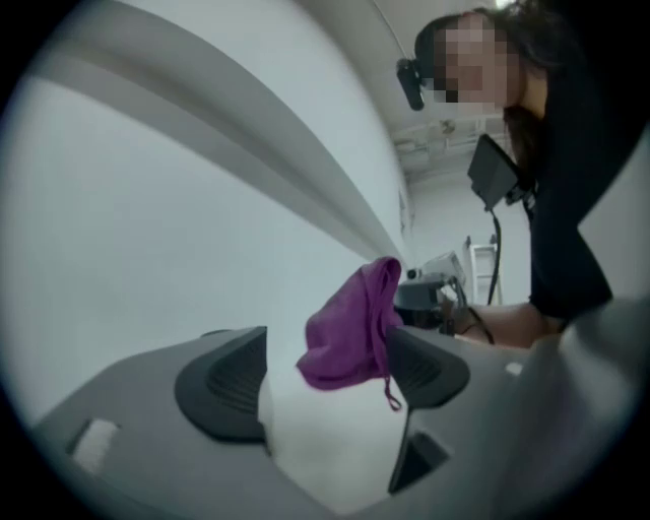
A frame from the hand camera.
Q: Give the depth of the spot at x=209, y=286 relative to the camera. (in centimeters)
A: The camera is 28.4 cm from the spot at x=209, y=286.
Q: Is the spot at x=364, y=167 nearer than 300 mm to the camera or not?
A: no
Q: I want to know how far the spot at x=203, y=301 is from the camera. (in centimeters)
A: Looks like 27.2 cm.
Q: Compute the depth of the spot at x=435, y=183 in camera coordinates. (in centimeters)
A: About 182.2 cm from the camera.
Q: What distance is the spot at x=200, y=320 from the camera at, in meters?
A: It's 0.265 m away.
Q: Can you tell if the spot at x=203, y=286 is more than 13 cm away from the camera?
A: yes
